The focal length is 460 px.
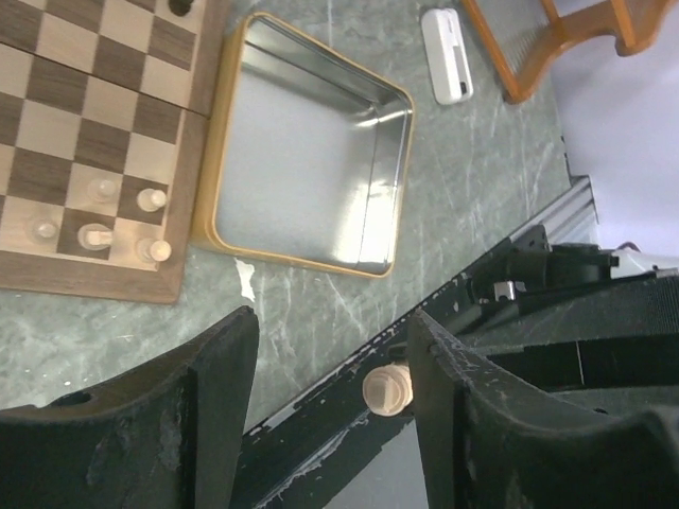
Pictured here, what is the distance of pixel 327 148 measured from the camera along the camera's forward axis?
1.464 feet

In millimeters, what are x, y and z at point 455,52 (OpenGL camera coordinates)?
(136, 236, -532)

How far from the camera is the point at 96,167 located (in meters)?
0.30

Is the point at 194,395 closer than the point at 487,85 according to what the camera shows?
Yes

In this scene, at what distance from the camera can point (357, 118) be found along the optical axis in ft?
1.53

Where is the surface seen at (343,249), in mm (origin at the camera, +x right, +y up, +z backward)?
(4, 5, -460)

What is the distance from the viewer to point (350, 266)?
463mm

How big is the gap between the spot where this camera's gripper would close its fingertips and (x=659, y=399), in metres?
0.14

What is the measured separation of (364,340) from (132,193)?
0.891ft

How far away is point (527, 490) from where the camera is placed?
54mm

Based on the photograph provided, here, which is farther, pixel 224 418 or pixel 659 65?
pixel 659 65

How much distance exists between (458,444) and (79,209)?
29.9 cm

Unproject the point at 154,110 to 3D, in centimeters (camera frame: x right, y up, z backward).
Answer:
(-13.1, 10.1, -32.6)

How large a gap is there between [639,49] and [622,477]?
2.107 ft

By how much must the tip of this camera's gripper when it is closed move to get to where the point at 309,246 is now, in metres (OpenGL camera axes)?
(-0.026, 0.026, -0.288)

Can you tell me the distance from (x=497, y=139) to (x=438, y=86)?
0.14 m

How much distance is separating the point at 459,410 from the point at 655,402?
150 mm

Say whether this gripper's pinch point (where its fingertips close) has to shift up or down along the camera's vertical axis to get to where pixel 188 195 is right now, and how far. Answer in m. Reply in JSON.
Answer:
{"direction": "up", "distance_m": 0.062}

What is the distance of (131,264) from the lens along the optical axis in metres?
0.32

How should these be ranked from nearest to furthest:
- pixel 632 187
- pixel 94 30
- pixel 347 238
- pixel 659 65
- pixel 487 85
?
pixel 94 30 → pixel 347 238 → pixel 487 85 → pixel 659 65 → pixel 632 187

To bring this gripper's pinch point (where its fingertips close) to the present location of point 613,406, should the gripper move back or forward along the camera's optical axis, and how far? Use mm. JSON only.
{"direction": "forward", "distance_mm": 33}

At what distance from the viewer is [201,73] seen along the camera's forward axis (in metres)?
0.35

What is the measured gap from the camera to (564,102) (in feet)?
2.51

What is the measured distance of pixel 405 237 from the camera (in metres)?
0.52

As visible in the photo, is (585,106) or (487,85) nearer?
(487,85)

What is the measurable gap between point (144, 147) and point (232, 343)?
0.829 feet

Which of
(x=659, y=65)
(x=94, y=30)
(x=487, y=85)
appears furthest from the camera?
(x=659, y=65)
